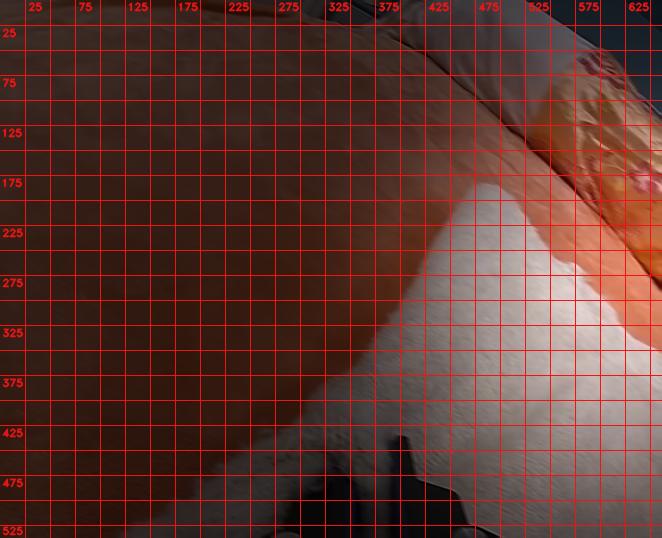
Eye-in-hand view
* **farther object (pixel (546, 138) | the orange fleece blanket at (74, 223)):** pixel (546, 138)
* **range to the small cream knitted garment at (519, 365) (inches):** 6.4
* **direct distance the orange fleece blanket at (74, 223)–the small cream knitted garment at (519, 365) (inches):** 6.6
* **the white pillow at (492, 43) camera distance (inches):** 27.3
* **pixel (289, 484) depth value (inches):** 3.4
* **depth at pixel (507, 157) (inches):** 19.6
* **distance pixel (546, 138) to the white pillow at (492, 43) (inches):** 7.9
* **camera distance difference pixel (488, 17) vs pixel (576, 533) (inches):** 22.6
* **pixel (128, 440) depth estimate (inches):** 3.3
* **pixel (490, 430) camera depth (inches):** 5.2
